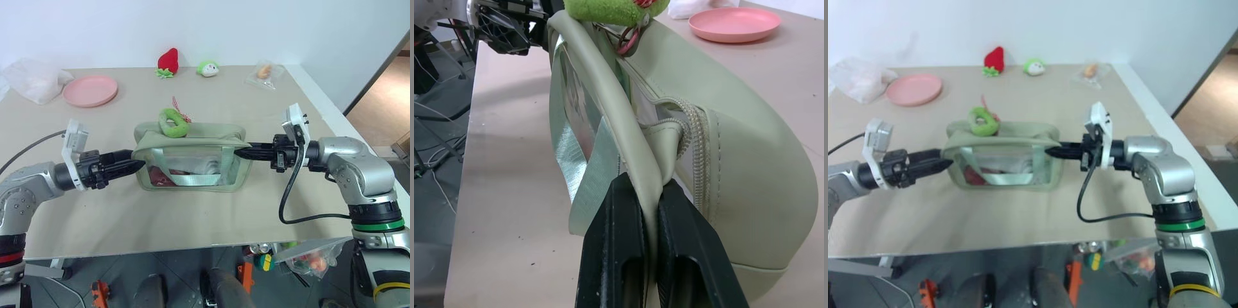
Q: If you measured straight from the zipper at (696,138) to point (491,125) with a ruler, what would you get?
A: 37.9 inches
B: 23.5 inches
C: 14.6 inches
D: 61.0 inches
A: C: 14.6 inches
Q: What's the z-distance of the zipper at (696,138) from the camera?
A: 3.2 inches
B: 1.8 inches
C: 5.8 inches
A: A: 3.2 inches
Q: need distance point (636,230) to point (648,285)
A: 0.7 inches.
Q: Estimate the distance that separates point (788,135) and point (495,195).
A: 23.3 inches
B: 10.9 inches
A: B: 10.9 inches
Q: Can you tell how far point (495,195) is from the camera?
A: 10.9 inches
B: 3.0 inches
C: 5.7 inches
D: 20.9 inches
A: A: 10.9 inches
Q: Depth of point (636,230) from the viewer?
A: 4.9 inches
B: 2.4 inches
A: B: 2.4 inches
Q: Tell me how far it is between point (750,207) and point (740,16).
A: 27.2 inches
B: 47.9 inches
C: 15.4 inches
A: A: 27.2 inches
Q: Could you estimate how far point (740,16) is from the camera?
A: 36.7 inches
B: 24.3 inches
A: B: 24.3 inches
